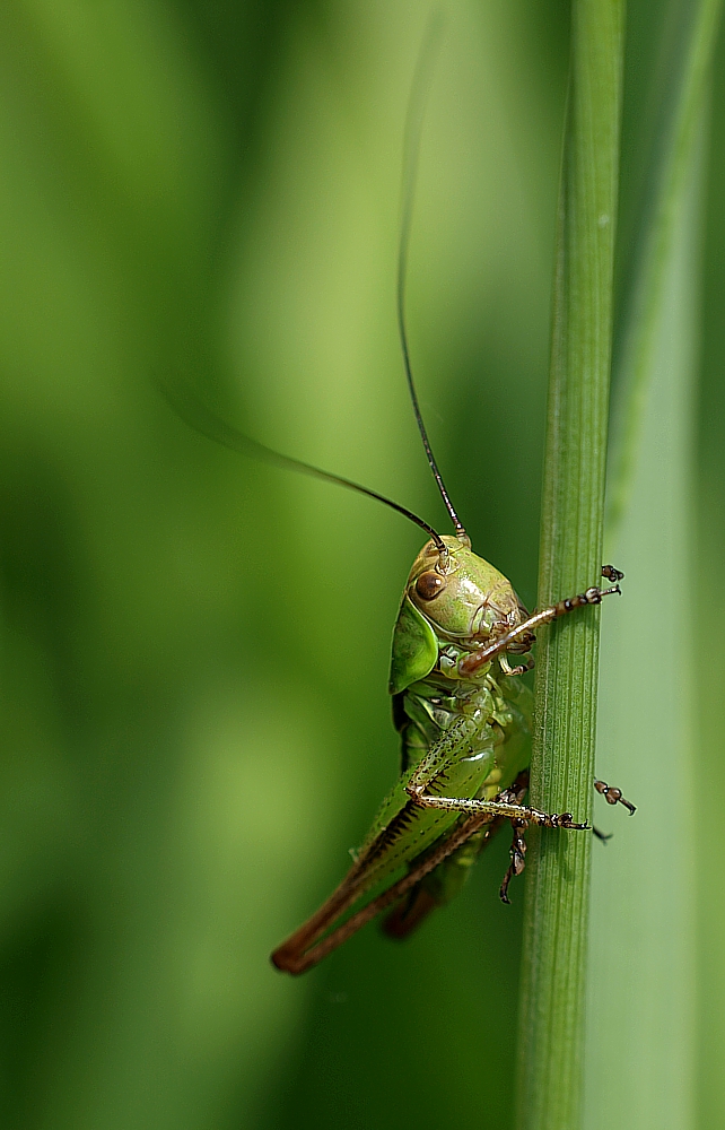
<question>How far into the scene is the grasshopper @ (433, 700), counting from the camera? Report lengths in cm.</question>
<answer>4.1cm</answer>
<question>How far back from the lens is the surface at (570, 530)? Report lengths in cm.</question>
<answer>2.8cm</answer>
<question>distance the grasshopper @ (433, 700) and the surface at (483, 948)
Report lengths in cm.</question>
<answer>1.1cm</answer>
